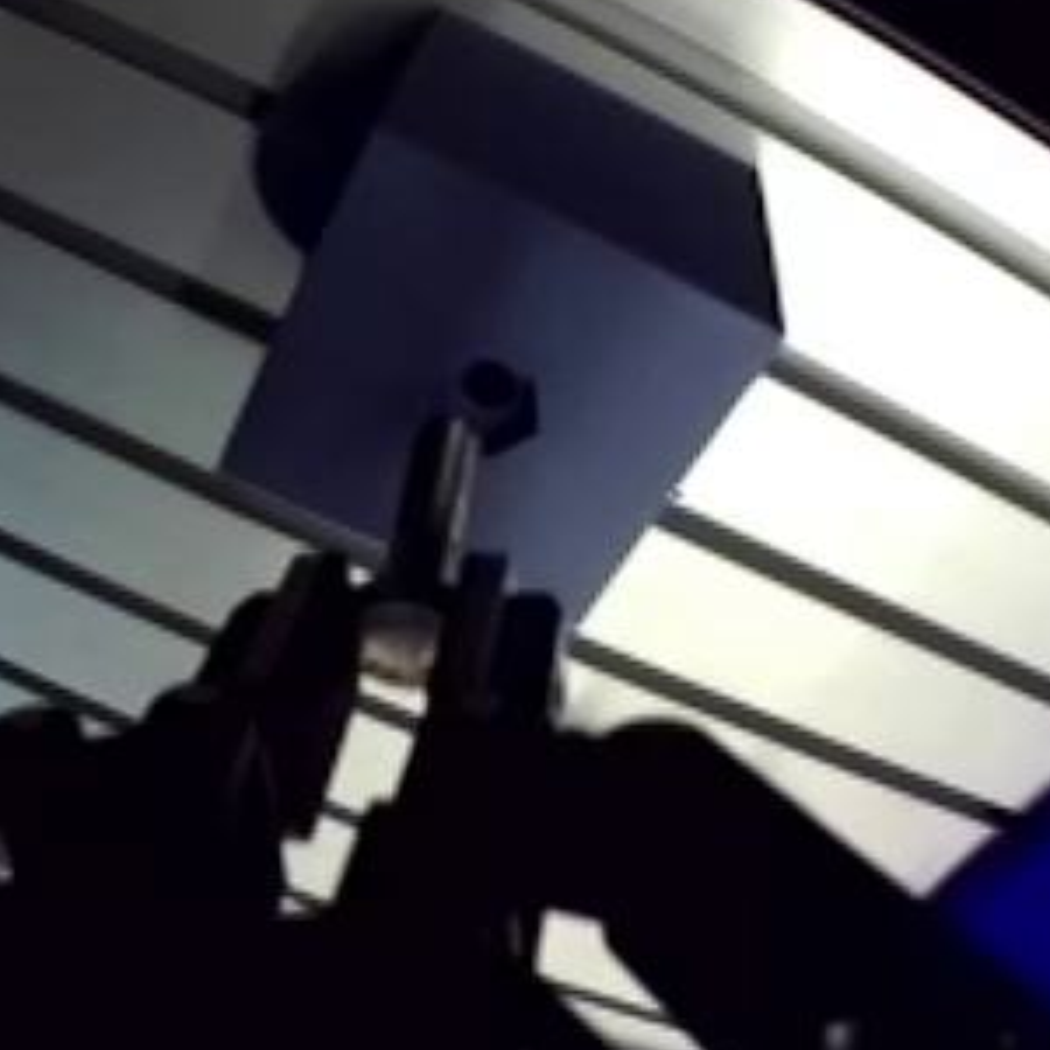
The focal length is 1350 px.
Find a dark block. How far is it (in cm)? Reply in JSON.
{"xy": [540, 225], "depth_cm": 20.9}
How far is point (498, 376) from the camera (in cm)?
23.4
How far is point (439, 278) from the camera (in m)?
0.214
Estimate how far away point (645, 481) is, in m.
0.236
